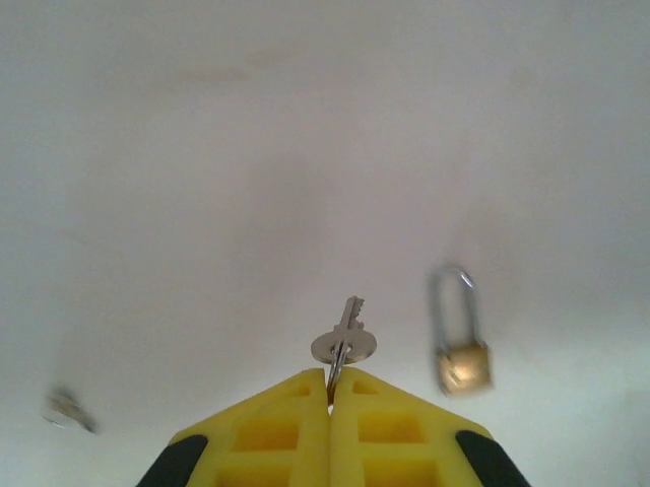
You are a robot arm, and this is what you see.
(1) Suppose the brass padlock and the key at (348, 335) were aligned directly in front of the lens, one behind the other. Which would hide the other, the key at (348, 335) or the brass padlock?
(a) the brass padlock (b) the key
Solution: (b)
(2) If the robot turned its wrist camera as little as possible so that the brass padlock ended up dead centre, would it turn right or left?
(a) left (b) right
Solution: (b)
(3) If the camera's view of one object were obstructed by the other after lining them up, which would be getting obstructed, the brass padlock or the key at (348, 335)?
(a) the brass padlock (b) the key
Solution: (a)
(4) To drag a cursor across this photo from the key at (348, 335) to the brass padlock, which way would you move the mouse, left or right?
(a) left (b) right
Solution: (b)
